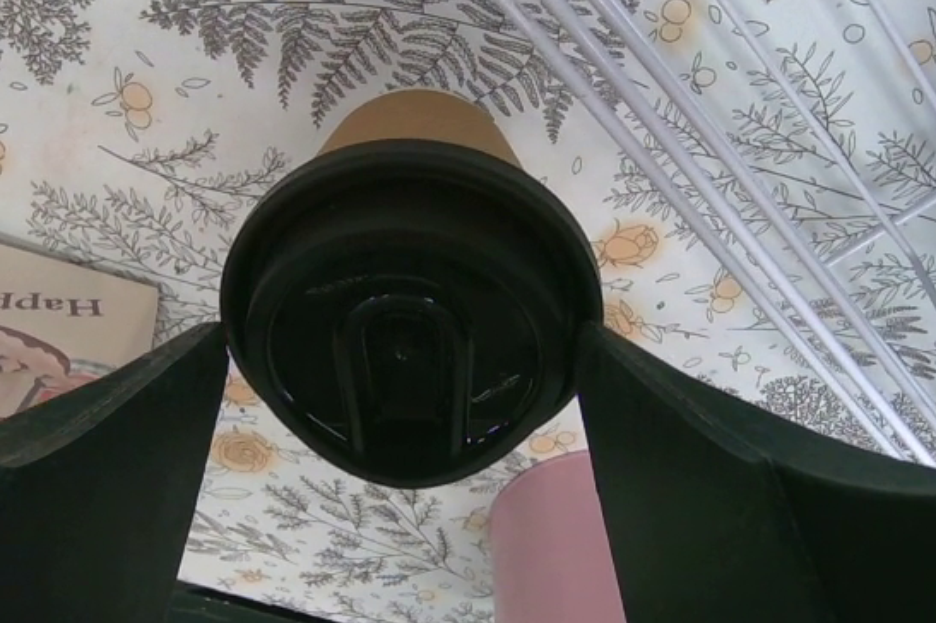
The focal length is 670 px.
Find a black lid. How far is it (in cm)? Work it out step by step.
Position in the image: (409, 286)
Opposite edges: (287, 178), (535, 426)
Size in the image = √((535 − 287)² + (426 − 178)²) = 351 px
True size ≈ 7.9 cm
Depth = focal length × true size ÷ size in the image = 670 × 7.9 ÷ 351 = 15.1 cm
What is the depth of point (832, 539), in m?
0.060
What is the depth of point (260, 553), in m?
0.355
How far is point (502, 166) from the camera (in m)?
0.140
